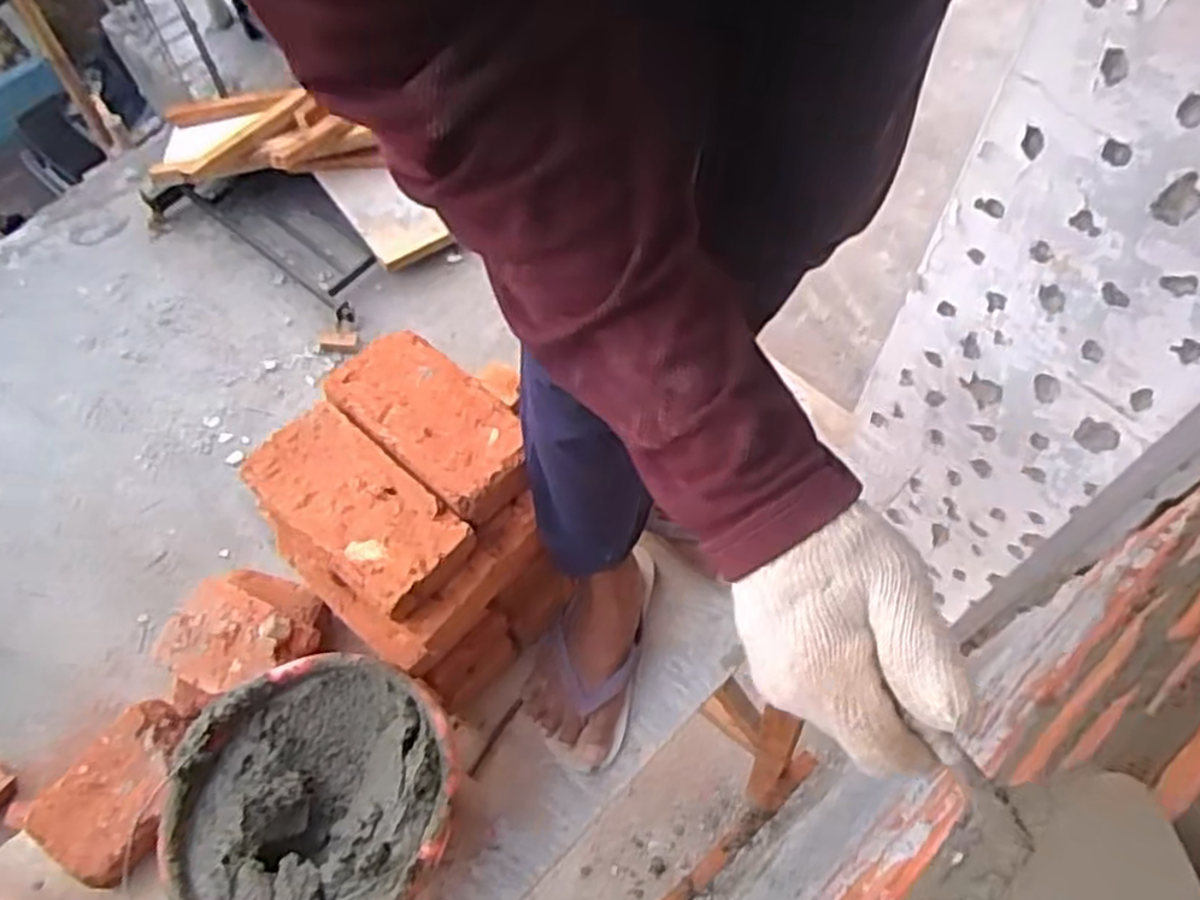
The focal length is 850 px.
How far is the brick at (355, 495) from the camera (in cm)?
73.0
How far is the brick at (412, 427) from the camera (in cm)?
75.5
